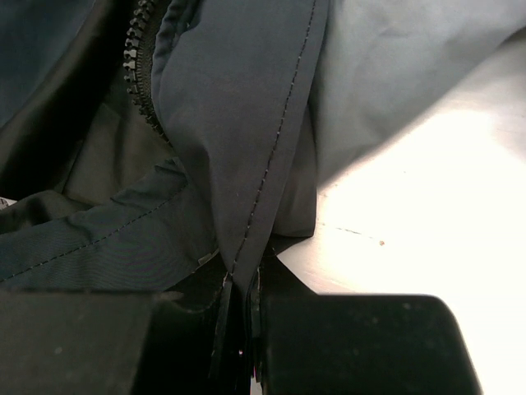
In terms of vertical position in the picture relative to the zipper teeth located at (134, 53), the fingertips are further down.
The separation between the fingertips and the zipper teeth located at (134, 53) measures 101 millimetres.
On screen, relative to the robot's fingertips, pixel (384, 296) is lower.
